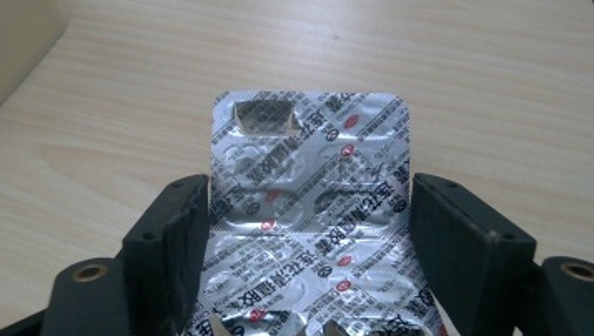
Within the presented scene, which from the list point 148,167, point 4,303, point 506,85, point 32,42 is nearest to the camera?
point 4,303

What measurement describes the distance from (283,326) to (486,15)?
23.8 centimetres

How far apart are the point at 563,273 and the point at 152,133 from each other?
15.7 cm

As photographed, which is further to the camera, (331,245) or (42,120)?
(42,120)

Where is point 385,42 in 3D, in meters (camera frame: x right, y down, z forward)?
(0.051, -0.073, 0.214)

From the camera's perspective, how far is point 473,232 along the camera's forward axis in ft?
0.242

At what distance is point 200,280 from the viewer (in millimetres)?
85

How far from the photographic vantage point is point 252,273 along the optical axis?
0.088m

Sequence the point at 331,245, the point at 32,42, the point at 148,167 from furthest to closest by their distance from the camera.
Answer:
the point at 32,42 > the point at 148,167 > the point at 331,245

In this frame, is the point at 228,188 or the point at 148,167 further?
the point at 148,167

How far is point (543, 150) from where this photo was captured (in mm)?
179

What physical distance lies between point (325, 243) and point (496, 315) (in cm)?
4.0

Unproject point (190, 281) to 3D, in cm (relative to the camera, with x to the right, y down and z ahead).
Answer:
(-2.4, 2.5, 7.8)

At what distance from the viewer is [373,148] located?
10.3cm

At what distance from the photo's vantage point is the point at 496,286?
0.232ft

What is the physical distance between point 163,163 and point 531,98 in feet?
0.623

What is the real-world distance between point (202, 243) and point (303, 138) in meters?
0.039

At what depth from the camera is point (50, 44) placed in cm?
19.2

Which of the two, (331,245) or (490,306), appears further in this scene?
(331,245)

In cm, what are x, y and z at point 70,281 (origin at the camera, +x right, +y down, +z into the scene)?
(-3.9, 1.9, 5.9)

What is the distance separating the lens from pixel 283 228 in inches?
3.87

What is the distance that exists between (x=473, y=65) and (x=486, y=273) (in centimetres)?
17.0

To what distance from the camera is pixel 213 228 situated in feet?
0.316
